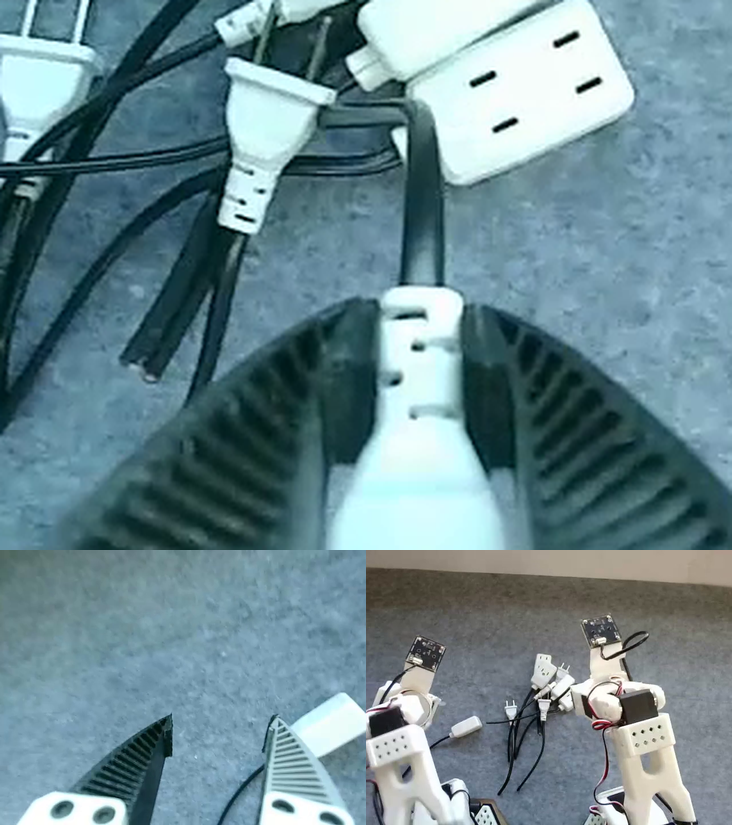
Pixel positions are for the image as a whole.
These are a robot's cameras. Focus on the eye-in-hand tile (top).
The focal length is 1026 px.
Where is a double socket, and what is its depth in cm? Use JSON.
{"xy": [530, 85], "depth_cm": 23.9}
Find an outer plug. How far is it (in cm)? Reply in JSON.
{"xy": [42, 64], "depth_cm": 23.6}
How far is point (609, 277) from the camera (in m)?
0.256
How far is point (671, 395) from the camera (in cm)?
25.4
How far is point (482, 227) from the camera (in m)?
0.257
